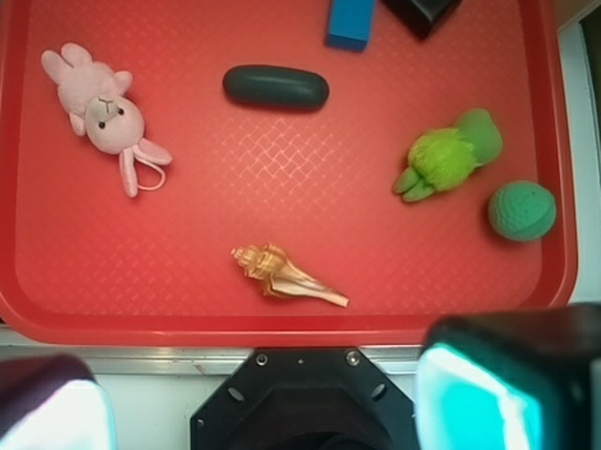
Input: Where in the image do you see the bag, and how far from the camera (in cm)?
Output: No bag in this image
Input: Tell me the distance from the viewpoint to the pink bunny. Measure in cm. Roughly is fine.
Output: 25cm
Input: Guess how far the spot at pixel [578, 212] is from the lens. Measure in cm. Roughly is fine.
Output: 32cm
Input: Point to the blue block, then give the depth in cm.
Output: [351, 7], 29cm
Input: Give a pixel on the teal ball, and its distance along the optical axis in cm.
Output: [521, 211], 27cm
